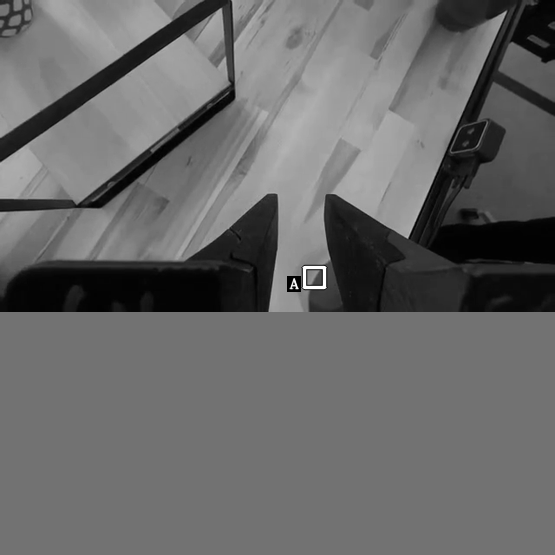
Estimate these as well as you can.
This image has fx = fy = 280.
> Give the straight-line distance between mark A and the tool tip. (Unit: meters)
approx. 0.152 metres
